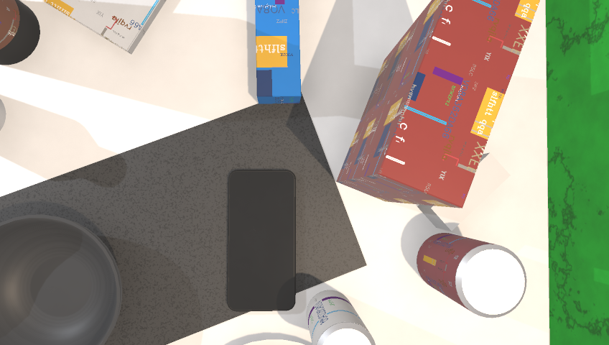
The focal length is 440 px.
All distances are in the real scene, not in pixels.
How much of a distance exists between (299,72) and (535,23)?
301 mm

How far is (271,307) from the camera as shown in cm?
49.7

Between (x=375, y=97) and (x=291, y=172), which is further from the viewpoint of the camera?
(x=291, y=172)

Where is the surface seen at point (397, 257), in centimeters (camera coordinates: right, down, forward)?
(10.8, 9.9, 51.6)

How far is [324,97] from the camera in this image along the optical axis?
52.0cm

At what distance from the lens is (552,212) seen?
658 mm

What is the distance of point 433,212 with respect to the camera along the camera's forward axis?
1.568 ft

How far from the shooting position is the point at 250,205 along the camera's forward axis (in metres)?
0.500

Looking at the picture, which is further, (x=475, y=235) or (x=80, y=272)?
(x=475, y=235)

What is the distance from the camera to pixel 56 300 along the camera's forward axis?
488 millimetres

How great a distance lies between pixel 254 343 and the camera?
1.588ft

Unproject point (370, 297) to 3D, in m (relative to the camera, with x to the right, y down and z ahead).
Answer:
(0.077, 0.144, 0.513)

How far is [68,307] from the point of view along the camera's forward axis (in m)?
0.488

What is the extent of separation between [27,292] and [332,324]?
343 mm

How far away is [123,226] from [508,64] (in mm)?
417

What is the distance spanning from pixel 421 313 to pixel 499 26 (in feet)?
1.104

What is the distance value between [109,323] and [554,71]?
2.229ft

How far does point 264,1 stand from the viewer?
0.480m

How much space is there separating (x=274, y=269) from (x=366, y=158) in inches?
7.77

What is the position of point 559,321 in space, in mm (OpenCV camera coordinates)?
(366, 214, 638)

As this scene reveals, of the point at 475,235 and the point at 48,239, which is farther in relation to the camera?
the point at 475,235
